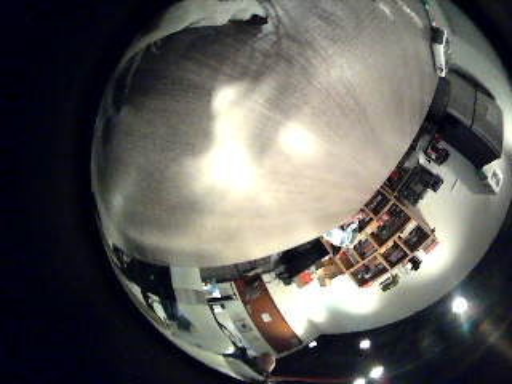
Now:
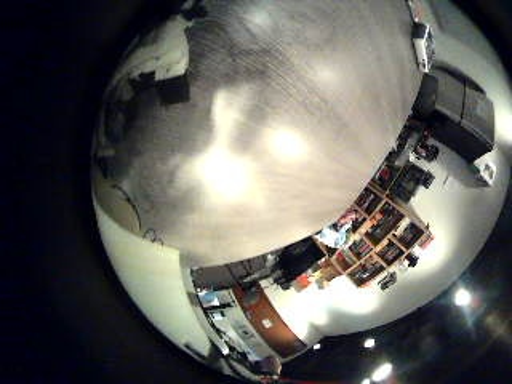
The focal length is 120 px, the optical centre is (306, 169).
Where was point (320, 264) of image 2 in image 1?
[324, 262]
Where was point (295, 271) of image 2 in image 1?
[298, 267]
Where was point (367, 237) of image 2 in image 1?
[372, 238]
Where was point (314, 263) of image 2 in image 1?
[318, 260]
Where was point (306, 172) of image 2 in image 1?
[318, 173]
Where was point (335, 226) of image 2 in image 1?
[341, 226]
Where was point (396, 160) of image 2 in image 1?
[406, 162]
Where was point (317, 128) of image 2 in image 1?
[332, 129]
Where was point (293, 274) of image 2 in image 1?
[296, 270]
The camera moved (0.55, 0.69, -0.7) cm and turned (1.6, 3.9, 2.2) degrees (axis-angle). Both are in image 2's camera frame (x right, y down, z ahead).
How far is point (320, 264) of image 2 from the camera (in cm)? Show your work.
Same point in image 1: (324, 262)
Lens distortion: too large to triangulate
Estimated depth ≈ 187.8 cm
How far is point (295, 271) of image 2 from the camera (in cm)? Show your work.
Same point in image 1: (298, 267)
Lens distortion: too large to triangulate
Estimated depth ≈ 202.4 cm
